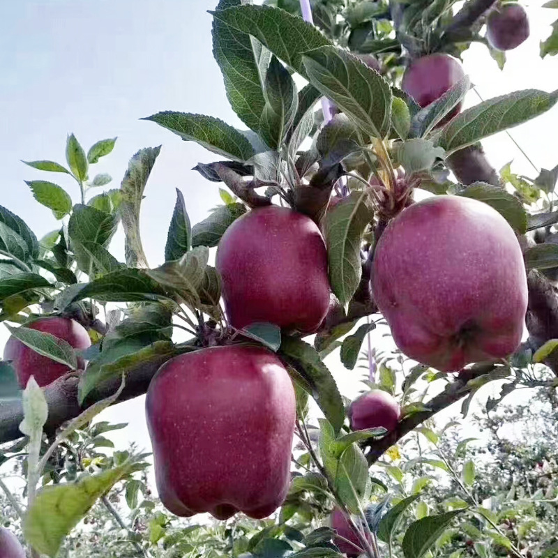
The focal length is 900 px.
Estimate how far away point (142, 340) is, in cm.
48.4
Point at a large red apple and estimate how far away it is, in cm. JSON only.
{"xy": [450, 283], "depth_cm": 43.6}
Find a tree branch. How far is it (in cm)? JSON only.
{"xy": [432, 408], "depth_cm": 76.9}
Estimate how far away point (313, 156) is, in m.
0.526
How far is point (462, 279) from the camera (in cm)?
43.7
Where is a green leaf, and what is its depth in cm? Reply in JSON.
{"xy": [135, 203], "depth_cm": 49.9}
